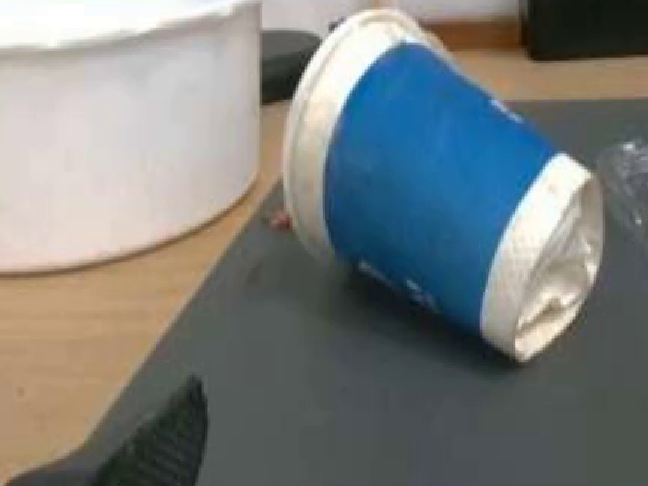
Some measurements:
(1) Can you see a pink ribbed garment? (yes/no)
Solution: no
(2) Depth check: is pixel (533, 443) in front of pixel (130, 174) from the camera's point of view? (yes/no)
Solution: yes
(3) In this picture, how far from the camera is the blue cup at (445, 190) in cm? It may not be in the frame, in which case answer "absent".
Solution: 26.5
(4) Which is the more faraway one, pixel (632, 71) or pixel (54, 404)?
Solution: pixel (632, 71)
